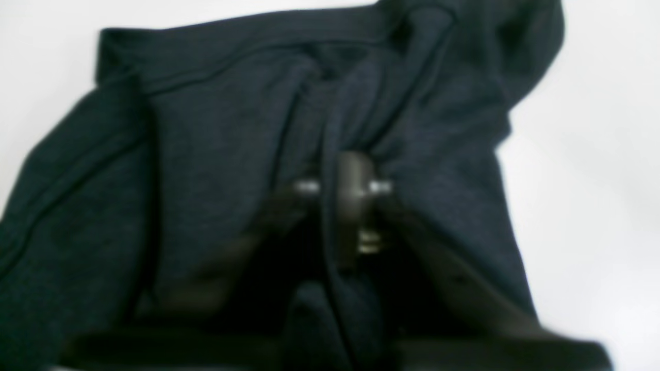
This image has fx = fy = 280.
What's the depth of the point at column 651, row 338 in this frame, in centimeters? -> 10.7 centimeters.
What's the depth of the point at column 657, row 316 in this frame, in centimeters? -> 10.9 centimeters.
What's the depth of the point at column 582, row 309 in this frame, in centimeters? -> 11.1 centimeters.
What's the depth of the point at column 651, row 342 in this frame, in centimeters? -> 10.7 centimeters.
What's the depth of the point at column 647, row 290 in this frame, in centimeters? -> 11.3 centimeters.
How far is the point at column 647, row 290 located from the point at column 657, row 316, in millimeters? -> 10 millimeters.
